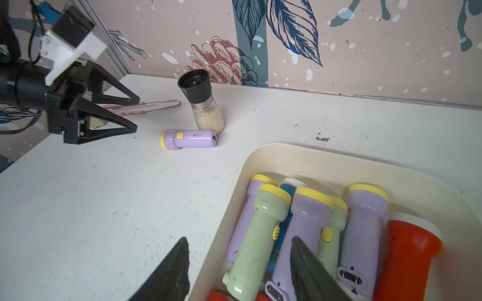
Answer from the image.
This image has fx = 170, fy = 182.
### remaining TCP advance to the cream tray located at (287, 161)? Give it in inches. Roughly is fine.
7

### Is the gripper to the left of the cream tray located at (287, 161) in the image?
Yes.

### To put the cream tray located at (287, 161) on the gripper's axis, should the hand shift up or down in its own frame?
down

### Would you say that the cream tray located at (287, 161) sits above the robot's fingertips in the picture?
Yes.

